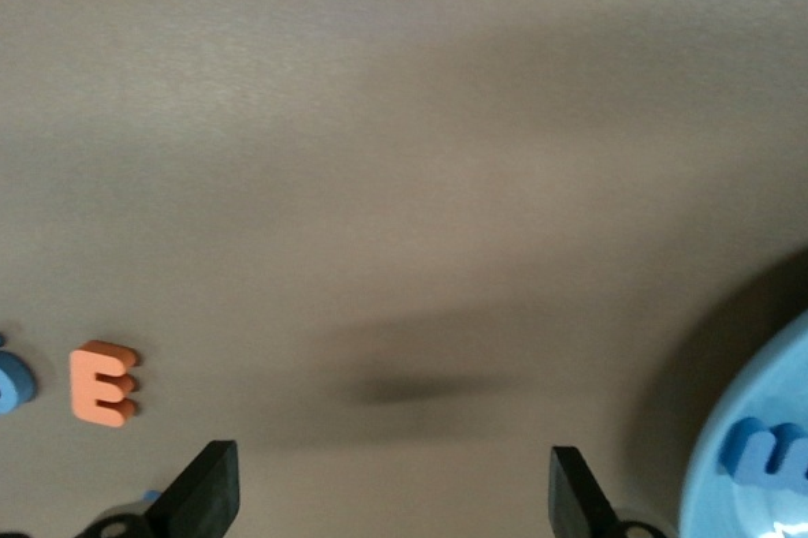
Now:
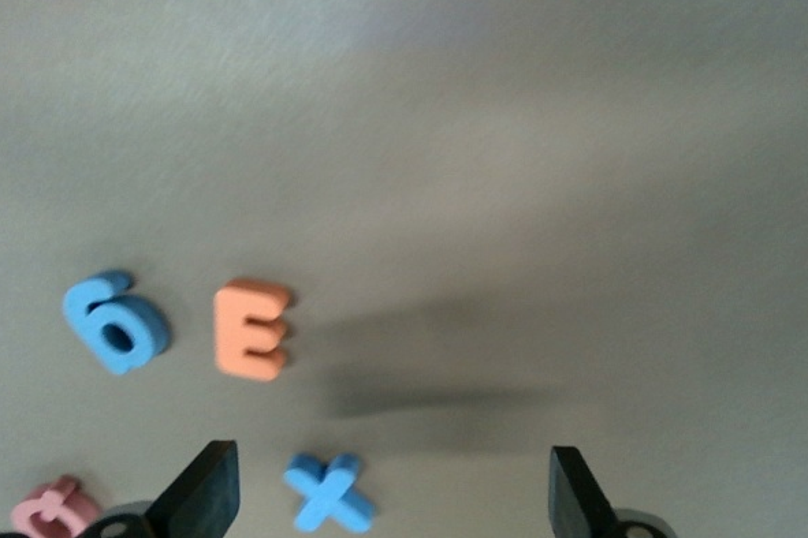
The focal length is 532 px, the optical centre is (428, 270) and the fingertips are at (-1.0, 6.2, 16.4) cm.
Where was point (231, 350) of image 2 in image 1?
[84, 401]
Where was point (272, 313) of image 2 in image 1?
[118, 371]
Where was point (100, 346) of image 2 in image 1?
out of view
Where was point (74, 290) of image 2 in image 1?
out of view
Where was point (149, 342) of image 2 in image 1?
[15, 392]
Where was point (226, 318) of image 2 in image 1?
[78, 375]
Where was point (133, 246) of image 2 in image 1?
[4, 311]
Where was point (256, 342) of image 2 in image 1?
[105, 394]
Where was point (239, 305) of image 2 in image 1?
[90, 364]
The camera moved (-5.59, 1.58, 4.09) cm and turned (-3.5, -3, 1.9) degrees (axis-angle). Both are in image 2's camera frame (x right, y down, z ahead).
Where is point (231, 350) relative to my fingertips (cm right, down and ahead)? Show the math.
In image 1: (84, 401)
Lens distortion: small
Without the rotation = (84, 401) rotated by (3.5, 3, -1.9) degrees = (130, 374)
Parallax in x = 130 − 231 = -101 px
Pixels from centre = 130 − 428 = -298 px
Depth = (focal length × move right − pixels from centre × move ahead) / parallax = (532 × (-5.59) − (-298) × 4.09) / (-101) = (-2973.88 − (-1218.82)) / (-101) = -1755.06 / (-101) = 17.4 cm
Right of the camera = (x − centre x) × depth / focal length = (231 − 428) × 17.4 / 532 = -6.4 cm
Down from the camera = (y − centre y) × depth / focal length = (350 − 270) × 17.4 / 532 = 2.6 cm
Offset = (right, down, depth) − fingertips = (-6.4, 2.6, 17.4) − (-1.0, 6.2, 16.4) = (-5.4, -3.6, 1.0) cm
Is that point where the fingertips would close? no
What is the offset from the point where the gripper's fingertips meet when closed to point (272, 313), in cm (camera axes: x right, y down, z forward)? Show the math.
In image 1: (118, 371)
Lens distortion: small
Without the rotation = (118, 371) rotated by (3.5, 3, -1.9) degrees = (160, 345)
Parallax in x = 160 − 272 = -112 px
Pixels from centre = 160 − 428 = -268 px
Depth = (focal length × move right − pixels from centre × move ahead) / parallax = (532 × (-5.59) − (-268) × 4.09) / (-112) = (-2973.88 − (-1096.12)) / (-112) = -1877.76 / (-112) = 16.8 cm
Right of the camera = (x − centre x) × depth / focal length = (272 − 428) × 16.8 / 532 = -4.9 cm
Down from the camera = (y − centre y) × depth / focal length = (313 − 270) × 16.8 / 532 = 1.4 cm
Offset = (right, down, depth) − fingertips = (-4.9, 1.4, 16.8) − (-1.0, 6.2, 16.4) = (-3.9, -4.8, 0.4) cm
Is that point where the fingertips would close? no
